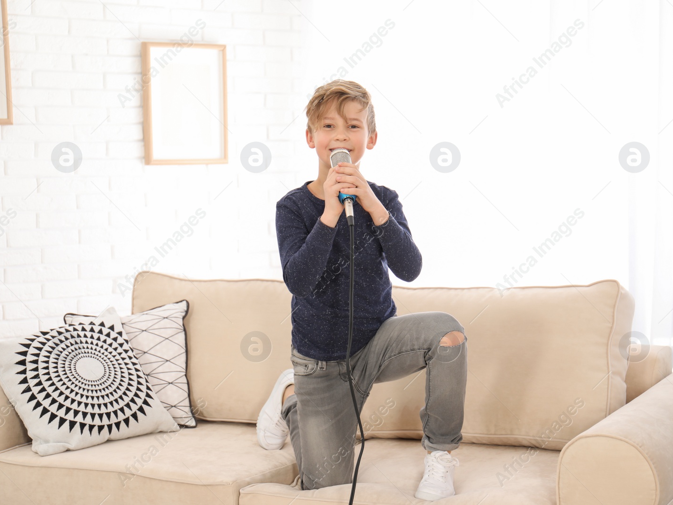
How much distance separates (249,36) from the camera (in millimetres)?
3236

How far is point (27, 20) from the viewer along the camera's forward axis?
9.17 ft

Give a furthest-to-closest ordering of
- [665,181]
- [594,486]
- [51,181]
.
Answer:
1. [51,181]
2. [665,181]
3. [594,486]

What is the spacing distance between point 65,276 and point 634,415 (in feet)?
7.59

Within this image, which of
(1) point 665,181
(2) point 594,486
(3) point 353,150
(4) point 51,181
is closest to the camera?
(2) point 594,486

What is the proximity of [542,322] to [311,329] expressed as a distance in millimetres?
657

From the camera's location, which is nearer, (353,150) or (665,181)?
(353,150)

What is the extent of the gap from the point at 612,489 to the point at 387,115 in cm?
202

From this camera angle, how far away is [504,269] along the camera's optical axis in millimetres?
2651

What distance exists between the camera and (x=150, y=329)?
2175 millimetres

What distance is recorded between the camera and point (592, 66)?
2.35 metres

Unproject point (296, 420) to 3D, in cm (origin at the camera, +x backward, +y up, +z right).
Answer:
(-185, -45, -11)

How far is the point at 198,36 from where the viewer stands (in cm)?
313

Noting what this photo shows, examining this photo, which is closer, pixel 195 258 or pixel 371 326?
pixel 371 326

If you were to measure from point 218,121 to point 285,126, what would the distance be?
33 centimetres

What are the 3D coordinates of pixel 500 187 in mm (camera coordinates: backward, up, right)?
(-2642, 250, 633)

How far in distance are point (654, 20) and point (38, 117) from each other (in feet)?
7.67

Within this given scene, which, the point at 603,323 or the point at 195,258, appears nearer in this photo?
the point at 603,323

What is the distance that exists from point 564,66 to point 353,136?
1155mm

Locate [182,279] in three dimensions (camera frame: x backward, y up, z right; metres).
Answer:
(-2.32, -0.09, -0.51)

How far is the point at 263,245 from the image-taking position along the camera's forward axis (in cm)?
334

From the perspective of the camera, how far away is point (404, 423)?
6.45 feet

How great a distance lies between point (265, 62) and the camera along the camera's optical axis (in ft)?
10.8
